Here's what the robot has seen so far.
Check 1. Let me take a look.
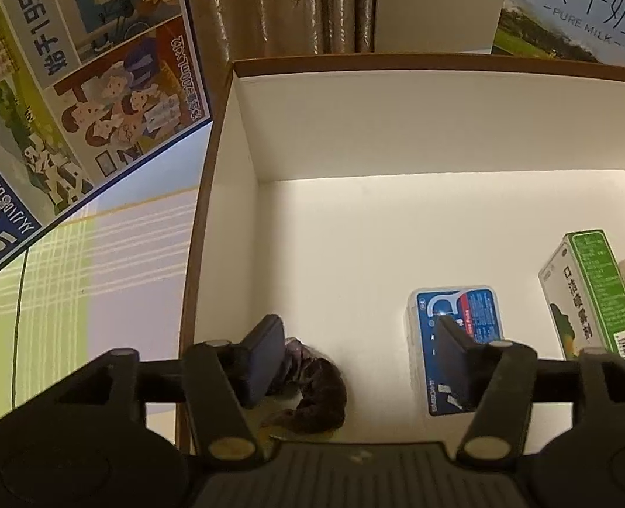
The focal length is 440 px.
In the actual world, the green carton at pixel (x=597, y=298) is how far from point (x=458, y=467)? 212 mm
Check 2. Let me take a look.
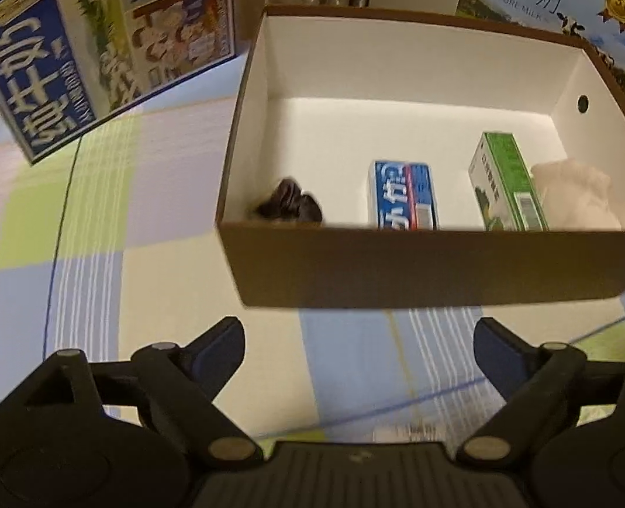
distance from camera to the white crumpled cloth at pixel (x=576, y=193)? 331 mm
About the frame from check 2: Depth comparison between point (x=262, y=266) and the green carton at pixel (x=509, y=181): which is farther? The green carton at pixel (x=509, y=181)
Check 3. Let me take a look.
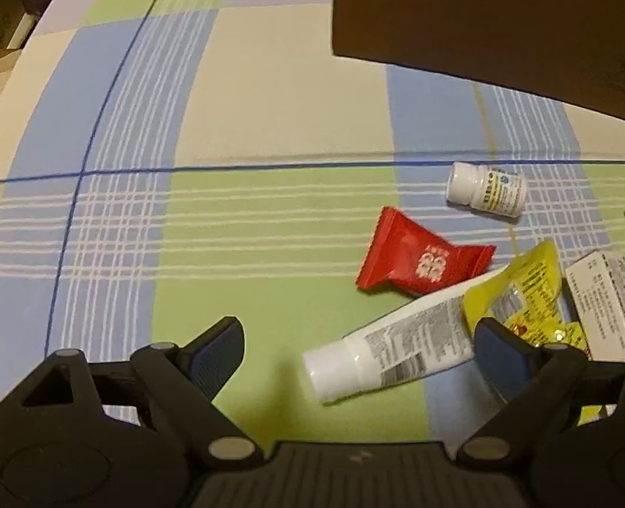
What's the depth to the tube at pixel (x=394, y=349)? 203 mm
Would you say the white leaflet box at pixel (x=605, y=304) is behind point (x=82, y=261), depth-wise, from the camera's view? No
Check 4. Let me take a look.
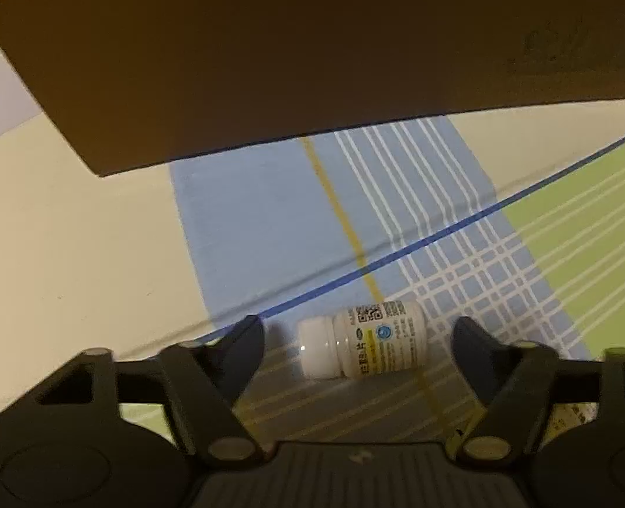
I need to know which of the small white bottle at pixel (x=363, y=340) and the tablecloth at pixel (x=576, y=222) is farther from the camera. The tablecloth
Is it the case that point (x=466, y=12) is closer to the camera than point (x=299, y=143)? Yes
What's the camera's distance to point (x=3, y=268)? 195 mm
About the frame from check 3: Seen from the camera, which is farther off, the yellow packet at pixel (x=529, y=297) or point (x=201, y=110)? Point (x=201, y=110)
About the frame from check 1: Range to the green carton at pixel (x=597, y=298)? 215 mm
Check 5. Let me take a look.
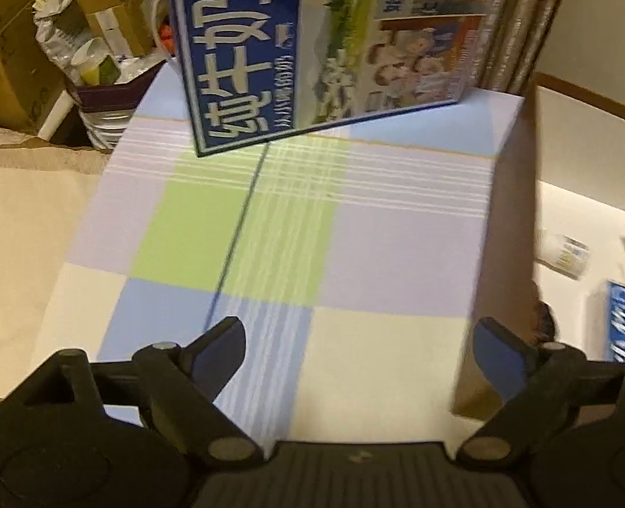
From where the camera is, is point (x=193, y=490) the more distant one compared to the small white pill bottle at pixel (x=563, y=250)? No
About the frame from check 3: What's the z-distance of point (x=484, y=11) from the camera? 241 mm
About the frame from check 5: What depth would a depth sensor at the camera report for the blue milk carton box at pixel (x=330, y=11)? 291 mm
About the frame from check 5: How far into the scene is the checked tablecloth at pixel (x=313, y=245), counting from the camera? 341 mm
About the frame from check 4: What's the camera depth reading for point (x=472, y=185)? 202 mm
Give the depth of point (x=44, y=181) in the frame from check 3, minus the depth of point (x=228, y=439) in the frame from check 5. 209 mm
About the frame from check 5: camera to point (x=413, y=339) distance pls 304 mm
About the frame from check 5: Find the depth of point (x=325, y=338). 304 mm
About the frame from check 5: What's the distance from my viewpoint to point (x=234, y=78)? 318 mm
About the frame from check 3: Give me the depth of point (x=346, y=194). 267 mm
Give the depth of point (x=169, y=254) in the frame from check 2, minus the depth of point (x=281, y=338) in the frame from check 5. 58 mm
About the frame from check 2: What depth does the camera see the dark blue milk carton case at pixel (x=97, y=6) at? 323 mm
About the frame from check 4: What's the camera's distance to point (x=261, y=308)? 186 mm
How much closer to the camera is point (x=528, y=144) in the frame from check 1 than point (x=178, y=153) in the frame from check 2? 113 mm
